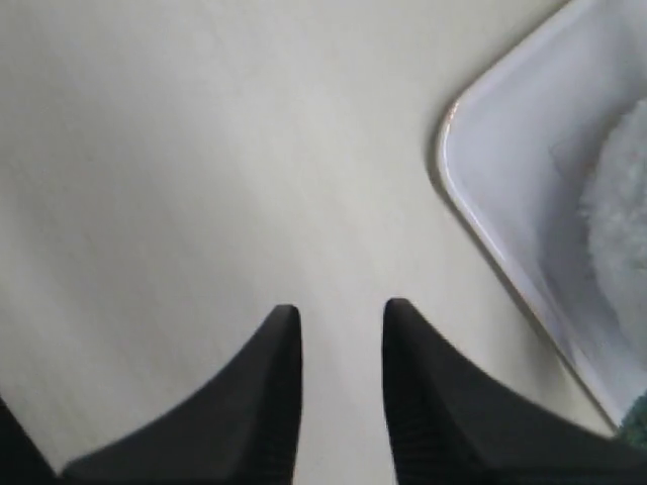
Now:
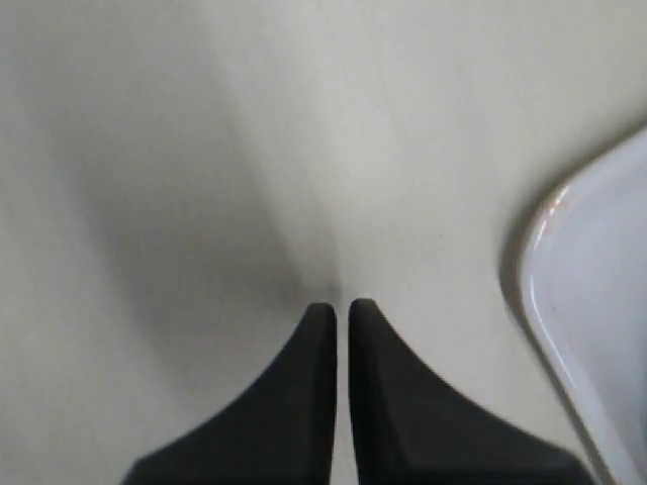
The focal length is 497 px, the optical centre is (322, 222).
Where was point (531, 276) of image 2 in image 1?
[446, 163]
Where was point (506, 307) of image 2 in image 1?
[433, 187]
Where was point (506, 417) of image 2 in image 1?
[445, 264]
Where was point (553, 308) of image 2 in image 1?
[464, 183]
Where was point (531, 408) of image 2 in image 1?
[460, 256]
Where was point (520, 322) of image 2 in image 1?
[443, 196]
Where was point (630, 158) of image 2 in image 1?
[496, 74]
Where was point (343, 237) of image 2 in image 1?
[317, 151]
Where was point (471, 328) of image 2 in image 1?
[412, 204]
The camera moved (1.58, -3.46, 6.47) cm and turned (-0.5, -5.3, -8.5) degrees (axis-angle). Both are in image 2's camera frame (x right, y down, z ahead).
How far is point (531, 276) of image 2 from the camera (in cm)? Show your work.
Match in image 1: (446, 163)
Lens distortion: small
With the camera's turn undone = (446, 163) rotated by (0.5, 5.3, 8.5) degrees = (504, 180)
Disparity in y = 180 − 276 = -96 px
Pixels from centre = 180 − 222 = -42 px
Depth = (focal length × move down − pixels from centre × move ahead) ÷ disparity = (497 × (-3.46) − (-42) × 6.47) ÷ (-96) = (-1719.62 − (-271.74)) ÷ (-96) = -1447.88 ÷ (-96) = 15.1 cm
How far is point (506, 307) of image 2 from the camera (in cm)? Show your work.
Match in image 1: (433, 187)
Lens distortion: small
With the camera's turn undone = (433, 187) rotated by (0.5, 5.3, 8.5) degrees = (487, 202)
Disparity in y = 202 − 307 = -105 px
Pixels from centre = 202 − 222 = -20 px
Depth = (focal length × move down − pixels from centre × move ahead) ÷ disparity = (497 × (-3.46) − (-20) × 6.47) ÷ (-105) = (-1719.62 − (-129.4)) ÷ (-105) = -1590.22 ÷ (-105) = 15.1 cm
